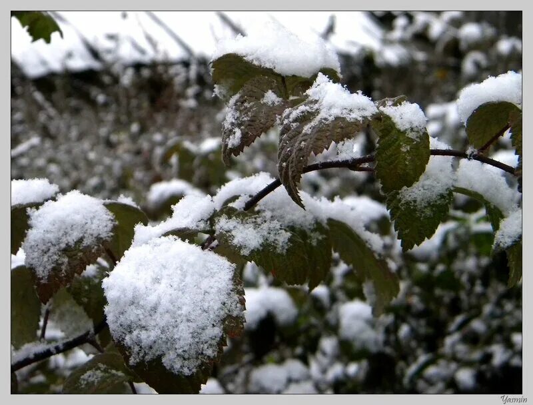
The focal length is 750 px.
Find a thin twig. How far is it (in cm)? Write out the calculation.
Location: (44, 323)
Edge pixels: (40, 340), (48, 307)
Span in the image = √((48 − 40)² + (340 − 307)²) = 34 px
Actual span ≈ 1.5 cm
Depth = focal length × actual span / span in the image = 750 × 1.5 / 34 = 33.1 cm
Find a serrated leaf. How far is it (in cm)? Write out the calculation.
Location: (277, 261)
Edge pixels: (216, 230), (329, 265)
Span in the image = √((329 − 216)² + (265 − 230)²) = 118 px
Actual span ≈ 4.4 cm
Depth = focal length × actual span / span in the image = 750 × 4.4 / 118 = 28.0 cm
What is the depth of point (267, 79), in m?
0.296
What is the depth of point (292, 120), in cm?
26.1
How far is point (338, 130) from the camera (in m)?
0.253
